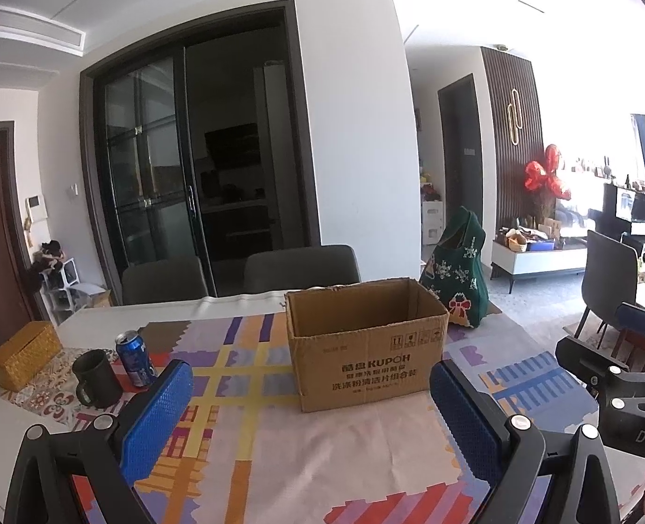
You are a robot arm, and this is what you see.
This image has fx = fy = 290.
the blue can at (x=135, y=357) depth value (meters) = 0.44
3D distance between the blue can at (x=135, y=357) and the spot at (x=456, y=53) (meters) = 3.47
real distance the spot at (x=185, y=415) to the spot at (x=235, y=67) (meters) = 1.99
the spot at (x=287, y=199) to the spot at (x=528, y=106) straight line (meters) = 2.51
